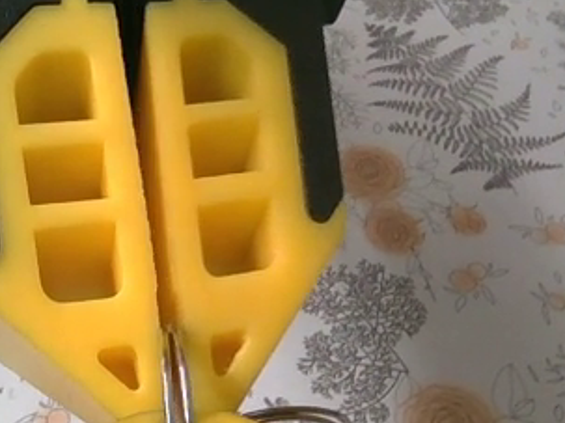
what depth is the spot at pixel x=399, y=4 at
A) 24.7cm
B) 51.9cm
B) 51.9cm

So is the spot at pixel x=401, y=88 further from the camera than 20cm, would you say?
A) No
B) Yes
B) Yes

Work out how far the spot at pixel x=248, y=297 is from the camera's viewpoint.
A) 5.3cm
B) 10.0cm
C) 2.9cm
B) 10.0cm

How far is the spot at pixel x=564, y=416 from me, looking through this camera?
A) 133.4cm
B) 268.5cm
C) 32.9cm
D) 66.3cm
C) 32.9cm

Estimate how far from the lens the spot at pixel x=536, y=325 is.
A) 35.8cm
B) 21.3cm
A) 35.8cm

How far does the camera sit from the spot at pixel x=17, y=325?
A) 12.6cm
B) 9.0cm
B) 9.0cm

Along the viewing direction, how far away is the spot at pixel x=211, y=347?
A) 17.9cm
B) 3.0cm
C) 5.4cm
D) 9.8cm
D) 9.8cm

